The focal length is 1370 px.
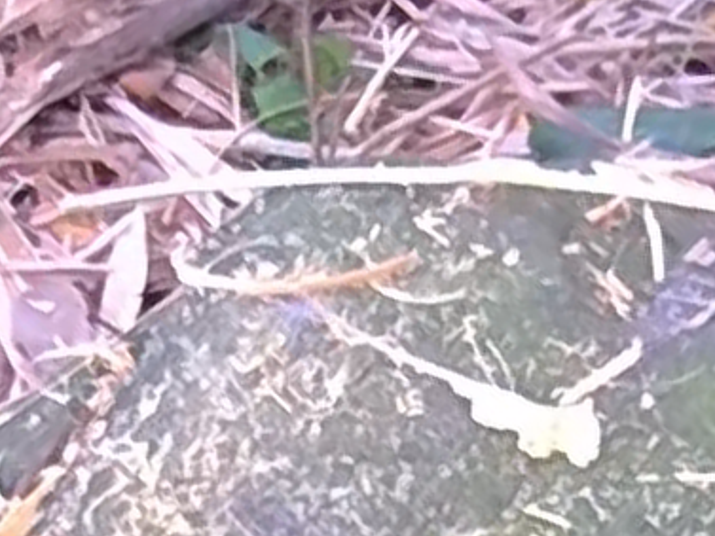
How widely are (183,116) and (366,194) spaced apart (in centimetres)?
52.7

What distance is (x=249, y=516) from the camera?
0.428 meters

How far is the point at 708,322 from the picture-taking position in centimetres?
47.8

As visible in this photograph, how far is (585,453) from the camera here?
0.432 meters

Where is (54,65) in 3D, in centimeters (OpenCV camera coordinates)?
(-23.3, -15.6, 103.4)

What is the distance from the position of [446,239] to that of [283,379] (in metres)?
0.093

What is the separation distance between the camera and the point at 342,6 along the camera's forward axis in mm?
1168

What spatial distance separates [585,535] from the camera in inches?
16.42

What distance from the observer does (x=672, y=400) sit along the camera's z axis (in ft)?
1.466

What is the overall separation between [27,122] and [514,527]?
66.1 cm

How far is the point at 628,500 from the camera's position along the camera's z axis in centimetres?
42.2

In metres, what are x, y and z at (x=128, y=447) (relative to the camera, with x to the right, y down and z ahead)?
(-0.076, 0.060, 0.451)

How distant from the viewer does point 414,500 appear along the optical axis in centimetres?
42.5

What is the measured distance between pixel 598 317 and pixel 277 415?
0.392 feet

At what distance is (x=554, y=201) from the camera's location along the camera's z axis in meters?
0.532

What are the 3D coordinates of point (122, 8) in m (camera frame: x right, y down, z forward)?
(-0.187, -0.206, 1.072)

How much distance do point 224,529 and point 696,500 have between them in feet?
0.473

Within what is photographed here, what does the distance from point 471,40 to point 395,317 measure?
617 mm
